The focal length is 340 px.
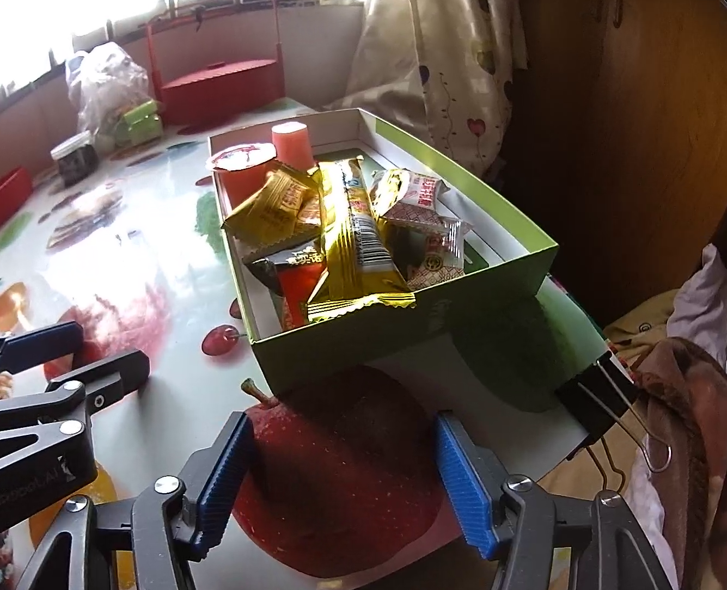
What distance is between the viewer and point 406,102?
23.85 inches

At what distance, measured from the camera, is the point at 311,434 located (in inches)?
4.67

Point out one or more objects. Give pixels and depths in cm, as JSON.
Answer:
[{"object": "gold wafer bar", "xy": [358, 243], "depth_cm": 12.6}]

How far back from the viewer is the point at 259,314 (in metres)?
0.15

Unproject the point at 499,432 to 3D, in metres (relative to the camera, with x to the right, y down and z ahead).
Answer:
(0.056, 0.054, 0.120)

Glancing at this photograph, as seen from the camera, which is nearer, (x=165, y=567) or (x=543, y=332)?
(x=165, y=567)

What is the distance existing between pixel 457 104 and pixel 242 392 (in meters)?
0.67

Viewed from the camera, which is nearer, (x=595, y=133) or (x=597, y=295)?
(x=595, y=133)

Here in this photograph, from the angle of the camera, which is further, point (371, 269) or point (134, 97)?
point (134, 97)

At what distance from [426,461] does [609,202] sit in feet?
2.76

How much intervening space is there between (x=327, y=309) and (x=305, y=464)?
0.06 meters

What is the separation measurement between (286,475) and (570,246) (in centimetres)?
92.6

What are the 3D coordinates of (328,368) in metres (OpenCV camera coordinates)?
(-0.014, 0.029, 0.132)

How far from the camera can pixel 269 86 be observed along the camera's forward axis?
477 mm

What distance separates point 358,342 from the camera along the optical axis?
127mm

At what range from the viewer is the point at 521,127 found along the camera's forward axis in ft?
2.45

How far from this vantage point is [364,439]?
0.12 m

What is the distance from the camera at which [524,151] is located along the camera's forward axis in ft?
2.56
